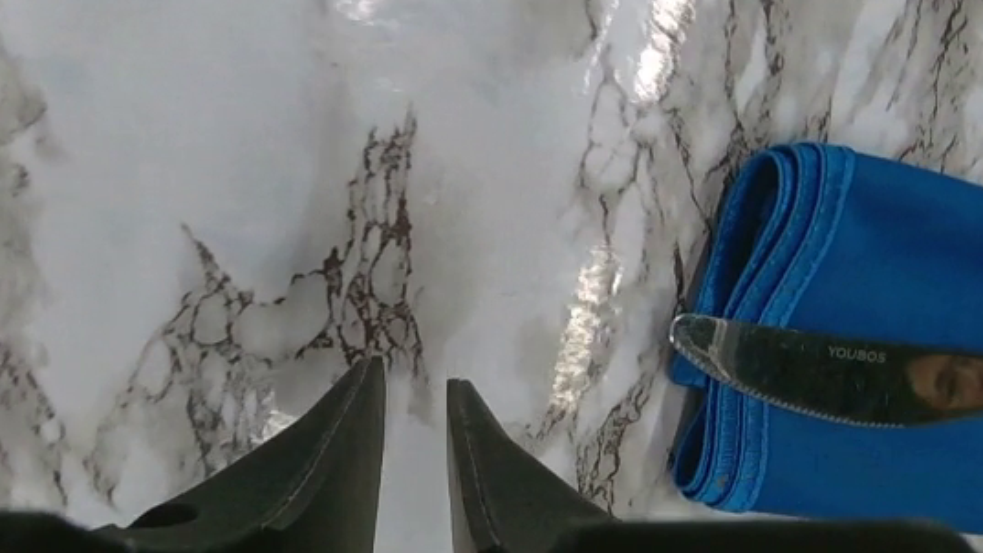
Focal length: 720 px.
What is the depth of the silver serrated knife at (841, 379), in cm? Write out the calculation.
Real size ≈ 2.0 cm
Edges: (836, 420), (847, 340)
Size in pixels = √((847 − 836)² + (420 − 340)²) = 81 px
Depth = focal length × real size / size in pixels = 720 × 2.0 / 81 = 17.8 cm
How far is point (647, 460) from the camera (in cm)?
19.3
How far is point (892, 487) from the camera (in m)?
0.186
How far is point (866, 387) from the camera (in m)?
0.178
